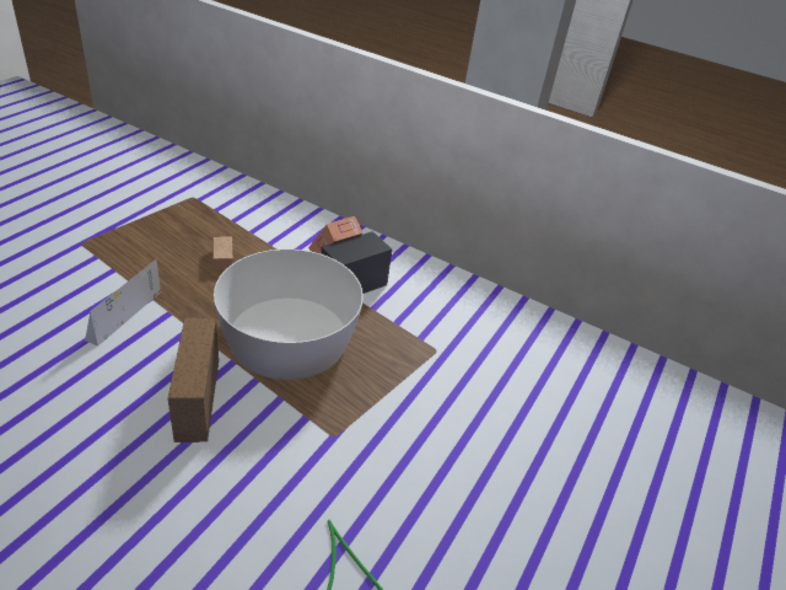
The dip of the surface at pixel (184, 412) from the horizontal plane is 90 degrees.
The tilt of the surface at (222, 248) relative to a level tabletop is 0 degrees.
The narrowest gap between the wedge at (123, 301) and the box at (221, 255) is 91 mm.
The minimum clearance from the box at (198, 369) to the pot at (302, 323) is 6 mm.
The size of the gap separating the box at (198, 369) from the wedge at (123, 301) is 122 mm.
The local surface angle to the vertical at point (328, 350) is 11 degrees.
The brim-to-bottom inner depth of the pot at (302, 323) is 81 mm.
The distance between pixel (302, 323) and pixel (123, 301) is 251 mm.
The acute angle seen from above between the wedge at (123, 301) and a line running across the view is 68 degrees.
